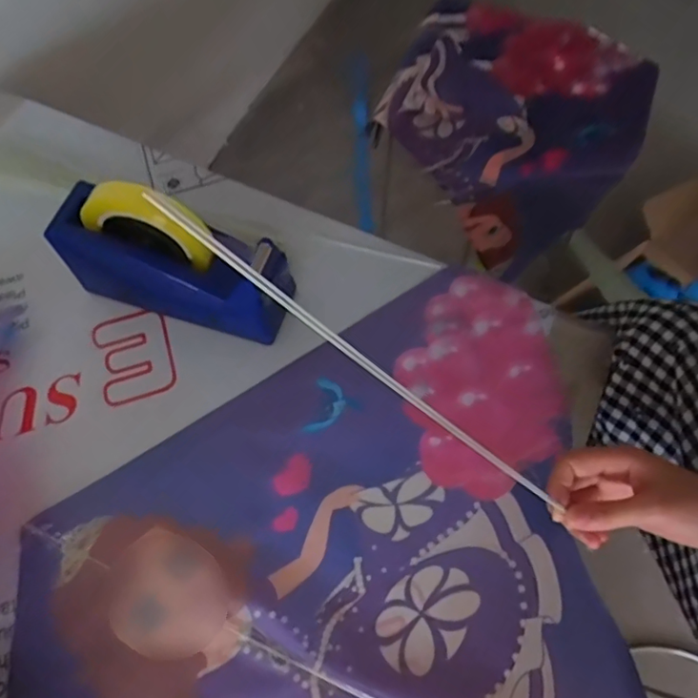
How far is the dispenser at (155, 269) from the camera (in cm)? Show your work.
Opposite edges: (52, 219), (293, 294)
Physical span ≈ 23.0 cm
Apparent span = √((293 − 52)² + (294 − 219)²) = 252 px
Focal length ≈ 560 px
Distance from the camera = focal length × physical span / apparent span = 560 × 23.0 / 252 = 51.1 cm
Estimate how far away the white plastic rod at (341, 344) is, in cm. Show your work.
Opposite edges: (145, 188), (551, 508)
Physical span ≈ 28.6 cm
Apparent span = √((551 − 145)² + (508 − 188)²) = 517 px
Distance from the camera = focal length × physical span / apparent span = 560 × 28.6 / 517 = 31.0 cm
